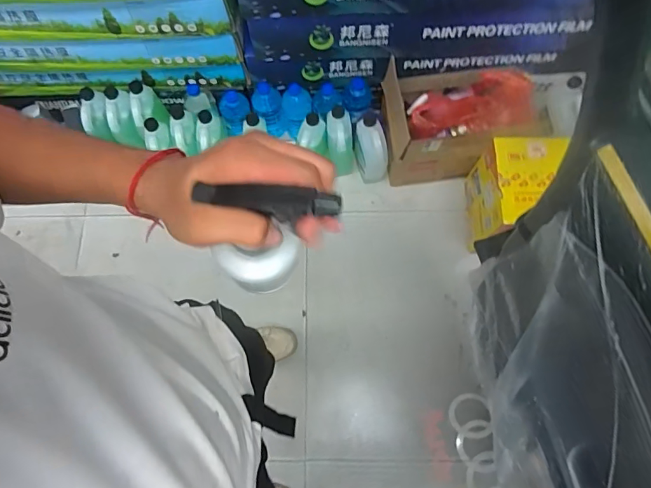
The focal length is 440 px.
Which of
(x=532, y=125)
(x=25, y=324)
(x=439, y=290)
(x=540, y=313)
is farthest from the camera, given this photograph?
(x=439, y=290)

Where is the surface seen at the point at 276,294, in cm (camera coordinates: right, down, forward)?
(-16.2, 16.6, 144.9)

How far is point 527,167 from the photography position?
4.017ft

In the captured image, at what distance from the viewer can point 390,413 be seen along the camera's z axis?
1358 millimetres

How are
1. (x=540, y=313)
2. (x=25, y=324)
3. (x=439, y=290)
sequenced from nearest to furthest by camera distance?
(x=25, y=324) < (x=540, y=313) < (x=439, y=290)

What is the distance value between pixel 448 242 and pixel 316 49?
0.740 m

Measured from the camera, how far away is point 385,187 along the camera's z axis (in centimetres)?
152.0

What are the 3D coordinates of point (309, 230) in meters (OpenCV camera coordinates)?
(-0.010, -0.009, 0.295)

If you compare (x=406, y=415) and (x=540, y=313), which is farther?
(x=406, y=415)

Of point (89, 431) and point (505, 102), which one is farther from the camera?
point (505, 102)

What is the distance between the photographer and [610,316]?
21.39 inches

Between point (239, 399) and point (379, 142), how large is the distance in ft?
3.553

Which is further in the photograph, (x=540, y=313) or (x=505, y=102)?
(x=505, y=102)

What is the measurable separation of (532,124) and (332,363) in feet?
3.126

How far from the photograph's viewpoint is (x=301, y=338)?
4.597 ft

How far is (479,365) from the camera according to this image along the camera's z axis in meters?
1.324

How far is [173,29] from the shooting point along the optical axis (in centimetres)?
122.7

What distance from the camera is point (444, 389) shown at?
1.351 metres

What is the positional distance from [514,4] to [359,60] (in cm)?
44.0

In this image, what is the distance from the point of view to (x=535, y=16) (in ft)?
3.952

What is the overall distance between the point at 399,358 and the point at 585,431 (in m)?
0.803

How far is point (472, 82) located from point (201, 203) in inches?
49.32

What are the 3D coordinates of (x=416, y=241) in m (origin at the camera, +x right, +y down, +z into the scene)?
(0.311, -0.010, 1.517)
